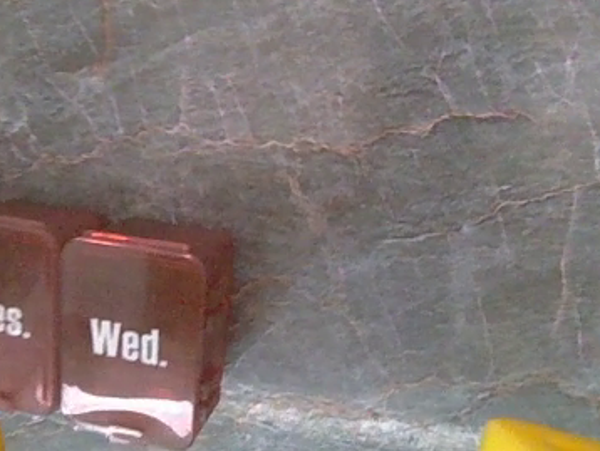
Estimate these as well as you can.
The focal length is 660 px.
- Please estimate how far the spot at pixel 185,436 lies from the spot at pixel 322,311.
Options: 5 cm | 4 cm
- 4 cm
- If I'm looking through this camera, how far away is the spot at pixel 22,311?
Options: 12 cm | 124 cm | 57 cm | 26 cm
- 12 cm
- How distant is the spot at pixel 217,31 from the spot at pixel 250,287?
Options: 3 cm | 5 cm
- 5 cm
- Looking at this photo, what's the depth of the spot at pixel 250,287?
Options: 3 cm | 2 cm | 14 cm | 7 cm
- 14 cm
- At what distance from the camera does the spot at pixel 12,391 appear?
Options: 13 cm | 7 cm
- 13 cm
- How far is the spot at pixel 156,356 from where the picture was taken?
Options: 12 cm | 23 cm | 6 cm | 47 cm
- 12 cm
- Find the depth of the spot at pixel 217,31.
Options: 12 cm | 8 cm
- 12 cm
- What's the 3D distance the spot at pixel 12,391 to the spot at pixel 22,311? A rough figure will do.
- 2 cm.
